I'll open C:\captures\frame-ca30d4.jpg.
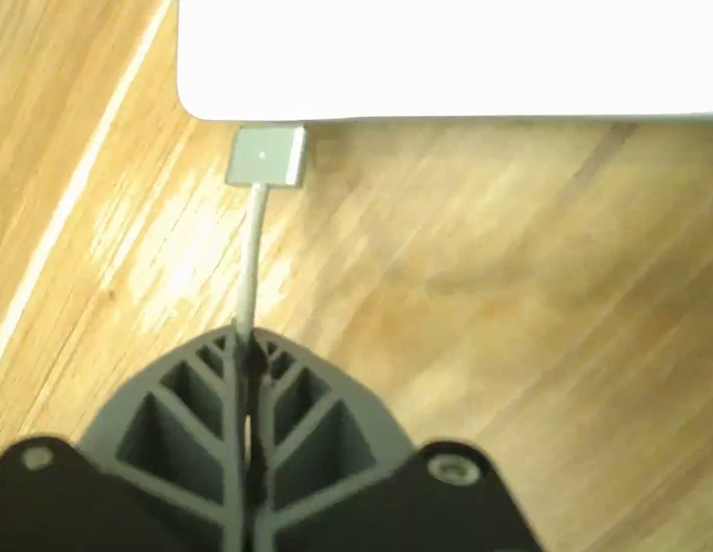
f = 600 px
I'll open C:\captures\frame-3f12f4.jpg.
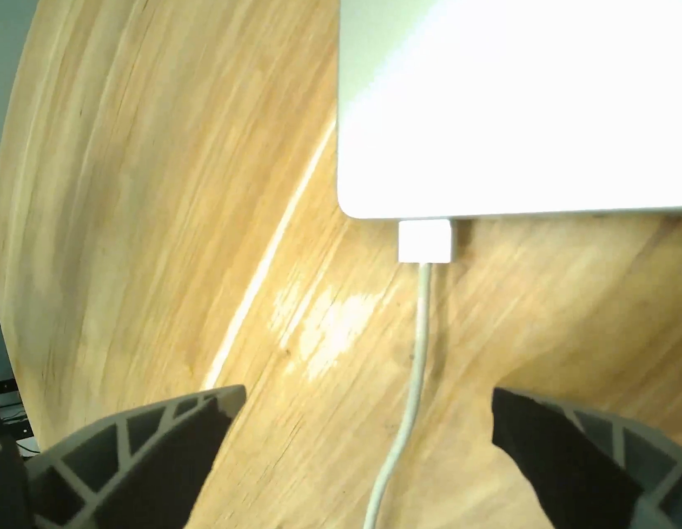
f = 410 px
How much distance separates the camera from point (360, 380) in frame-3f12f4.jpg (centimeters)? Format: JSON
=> {"answer_cm": 14.3}
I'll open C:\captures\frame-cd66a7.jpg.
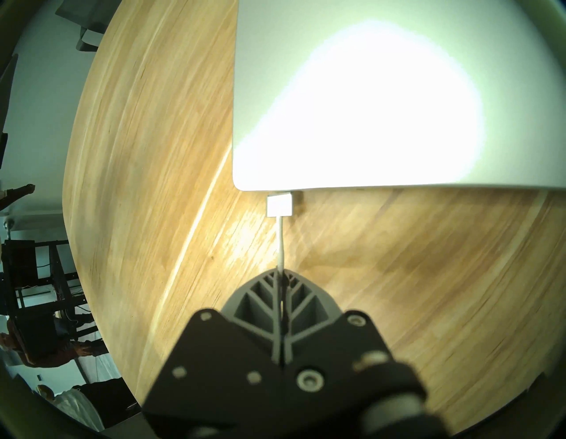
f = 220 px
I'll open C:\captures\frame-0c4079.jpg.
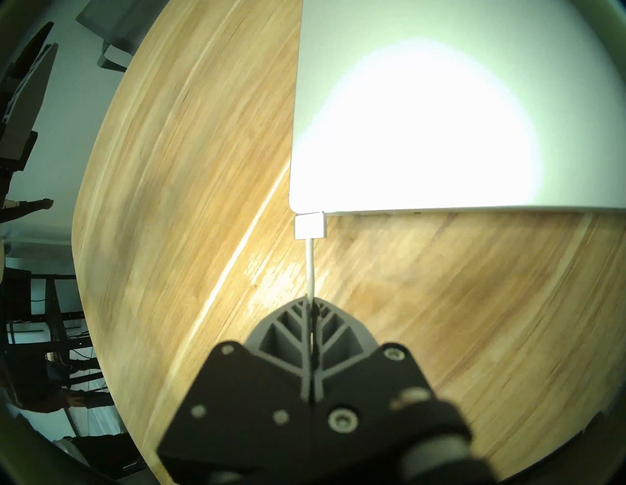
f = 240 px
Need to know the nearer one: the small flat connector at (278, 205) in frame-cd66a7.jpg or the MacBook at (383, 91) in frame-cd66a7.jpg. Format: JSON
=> {"answer": "MacBook"}
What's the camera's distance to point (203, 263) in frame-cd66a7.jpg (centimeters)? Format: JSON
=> {"answer_cm": 17.3}
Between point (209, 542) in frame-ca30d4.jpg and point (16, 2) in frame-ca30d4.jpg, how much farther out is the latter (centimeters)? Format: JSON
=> {"answer_cm": 9.4}
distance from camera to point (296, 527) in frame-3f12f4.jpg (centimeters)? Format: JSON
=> {"answer_cm": 16.3}
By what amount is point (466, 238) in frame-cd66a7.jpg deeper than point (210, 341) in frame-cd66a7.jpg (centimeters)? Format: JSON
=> {"answer_cm": 2.4}
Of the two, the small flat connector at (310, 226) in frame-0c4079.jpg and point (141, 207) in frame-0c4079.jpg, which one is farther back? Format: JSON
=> {"answer": "point (141, 207) in frame-0c4079.jpg"}
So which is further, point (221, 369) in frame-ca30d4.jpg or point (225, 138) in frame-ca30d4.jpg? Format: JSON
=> {"answer": "point (225, 138) in frame-ca30d4.jpg"}
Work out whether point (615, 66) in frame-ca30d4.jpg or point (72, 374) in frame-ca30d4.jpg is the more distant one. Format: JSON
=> {"answer": "point (72, 374) in frame-ca30d4.jpg"}
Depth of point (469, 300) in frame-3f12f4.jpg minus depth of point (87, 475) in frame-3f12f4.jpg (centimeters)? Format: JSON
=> {"answer_cm": 5.0}
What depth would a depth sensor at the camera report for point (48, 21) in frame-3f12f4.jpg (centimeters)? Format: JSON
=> {"answer_cm": 36.8}
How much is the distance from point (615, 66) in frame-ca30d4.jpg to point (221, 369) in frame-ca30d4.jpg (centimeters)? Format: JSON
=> {"answer_cm": 8.3}
